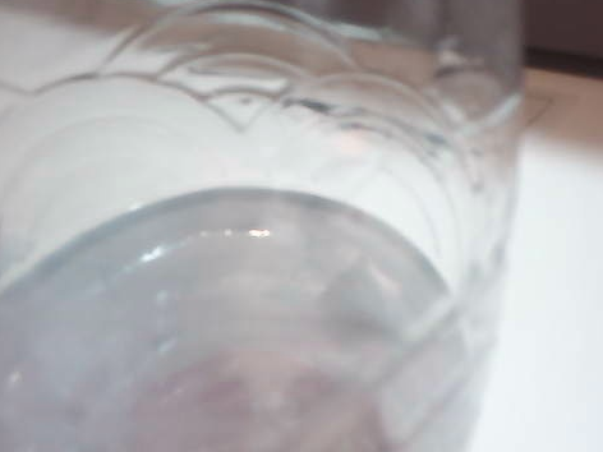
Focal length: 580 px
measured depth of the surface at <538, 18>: 16.7 inches.
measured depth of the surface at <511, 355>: 9.8 inches.
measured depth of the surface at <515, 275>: 11.3 inches.
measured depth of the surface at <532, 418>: 8.9 inches.
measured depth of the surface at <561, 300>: 10.6 inches.
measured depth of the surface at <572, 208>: 12.6 inches.
